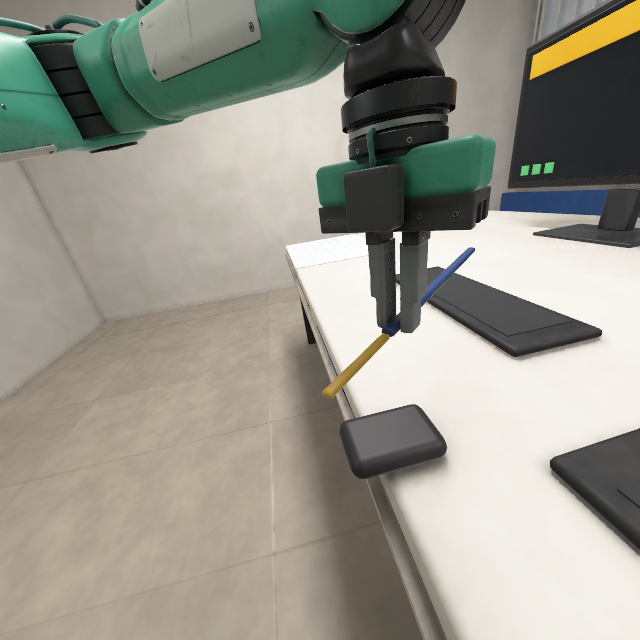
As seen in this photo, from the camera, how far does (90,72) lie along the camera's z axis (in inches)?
10.29

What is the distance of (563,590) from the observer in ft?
0.701

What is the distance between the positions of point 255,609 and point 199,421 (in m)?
0.928

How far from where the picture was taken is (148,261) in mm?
3124

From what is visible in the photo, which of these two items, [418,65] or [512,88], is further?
[512,88]

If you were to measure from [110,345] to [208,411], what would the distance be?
5.837ft

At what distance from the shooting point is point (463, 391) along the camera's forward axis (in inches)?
16.53

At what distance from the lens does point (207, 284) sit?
10.978 ft

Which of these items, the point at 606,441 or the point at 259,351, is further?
the point at 259,351

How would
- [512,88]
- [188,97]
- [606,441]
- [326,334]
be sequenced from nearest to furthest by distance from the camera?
1. [188,97]
2. [606,441]
3. [326,334]
4. [512,88]

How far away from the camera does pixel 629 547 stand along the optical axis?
9.10 inches

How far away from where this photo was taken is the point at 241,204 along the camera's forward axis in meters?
3.064

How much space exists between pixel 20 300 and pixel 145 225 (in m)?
1.265

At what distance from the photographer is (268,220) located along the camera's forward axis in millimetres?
3182

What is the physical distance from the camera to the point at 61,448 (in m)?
1.493

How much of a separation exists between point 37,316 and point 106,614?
2656 mm

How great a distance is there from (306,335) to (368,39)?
2.158 meters

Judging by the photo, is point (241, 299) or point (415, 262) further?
point (241, 299)

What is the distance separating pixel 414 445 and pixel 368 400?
122 millimetres

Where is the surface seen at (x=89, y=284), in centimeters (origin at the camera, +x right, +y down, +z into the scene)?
(-263.6, -40.6, 310.7)

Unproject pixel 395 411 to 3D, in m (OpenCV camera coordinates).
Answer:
(0.101, 0.122, 0.363)

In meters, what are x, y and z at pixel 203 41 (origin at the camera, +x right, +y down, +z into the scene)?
(-0.081, -0.194, 0.189)

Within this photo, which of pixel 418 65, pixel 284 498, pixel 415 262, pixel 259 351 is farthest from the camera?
pixel 259 351
